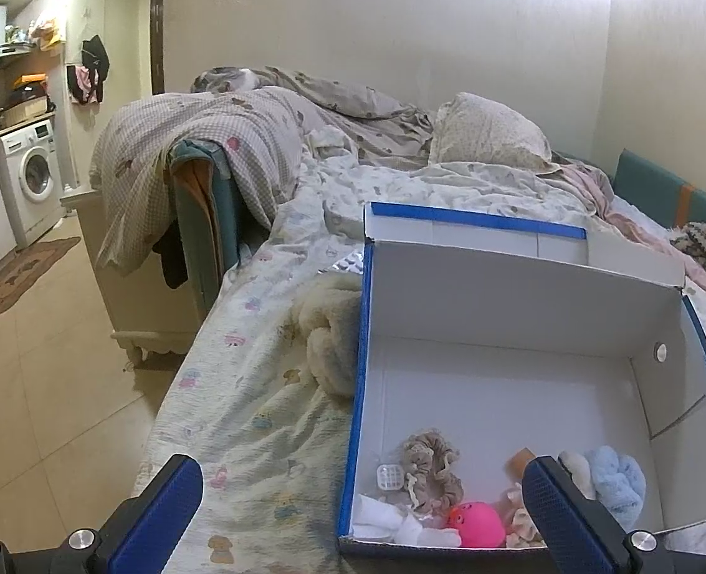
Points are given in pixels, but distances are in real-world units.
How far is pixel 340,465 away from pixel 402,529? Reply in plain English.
Just about 8.6cm.
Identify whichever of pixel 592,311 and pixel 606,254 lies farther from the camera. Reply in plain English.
My answer is pixel 606,254.
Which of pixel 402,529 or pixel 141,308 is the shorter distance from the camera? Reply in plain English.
Pixel 402,529 is in front.
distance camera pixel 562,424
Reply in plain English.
Its depth is about 31.9cm.
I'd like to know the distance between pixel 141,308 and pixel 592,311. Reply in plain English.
roughly 98.3cm
